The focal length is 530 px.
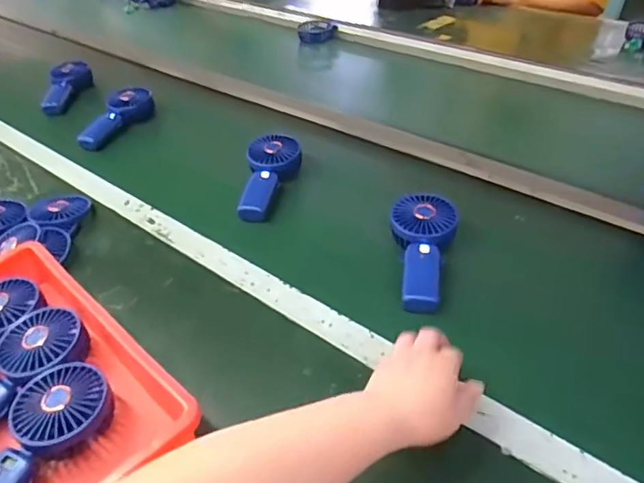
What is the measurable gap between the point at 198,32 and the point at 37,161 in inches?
45.88

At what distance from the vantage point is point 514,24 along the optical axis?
1.641m

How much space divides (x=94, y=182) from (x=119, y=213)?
0.486ft

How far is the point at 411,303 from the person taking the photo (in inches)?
24.13

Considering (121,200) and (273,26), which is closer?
(121,200)

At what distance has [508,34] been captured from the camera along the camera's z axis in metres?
1.666

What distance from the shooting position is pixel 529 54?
170.2cm

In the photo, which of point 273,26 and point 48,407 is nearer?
point 48,407

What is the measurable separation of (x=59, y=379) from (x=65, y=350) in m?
0.040

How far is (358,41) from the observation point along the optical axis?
137.6cm

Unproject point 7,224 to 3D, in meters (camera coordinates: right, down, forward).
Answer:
(-0.465, -0.026, 0.783)

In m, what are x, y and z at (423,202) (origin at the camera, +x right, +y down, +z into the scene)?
(0.137, -0.052, 0.710)

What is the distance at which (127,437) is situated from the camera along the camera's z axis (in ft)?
1.673

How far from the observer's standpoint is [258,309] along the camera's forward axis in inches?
25.32

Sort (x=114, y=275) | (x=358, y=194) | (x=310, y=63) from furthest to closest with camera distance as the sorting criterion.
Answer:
1. (x=310, y=63)
2. (x=358, y=194)
3. (x=114, y=275)

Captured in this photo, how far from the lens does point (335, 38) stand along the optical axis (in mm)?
1379

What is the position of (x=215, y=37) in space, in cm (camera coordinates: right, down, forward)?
(-39.6, -76.1, 197.7)

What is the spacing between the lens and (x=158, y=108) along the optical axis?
3.604 ft

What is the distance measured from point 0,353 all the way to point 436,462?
1.499 feet

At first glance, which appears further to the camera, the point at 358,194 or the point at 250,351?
the point at 358,194

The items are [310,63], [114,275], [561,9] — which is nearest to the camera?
[114,275]

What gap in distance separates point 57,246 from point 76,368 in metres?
0.259

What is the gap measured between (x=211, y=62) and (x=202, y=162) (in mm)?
1089
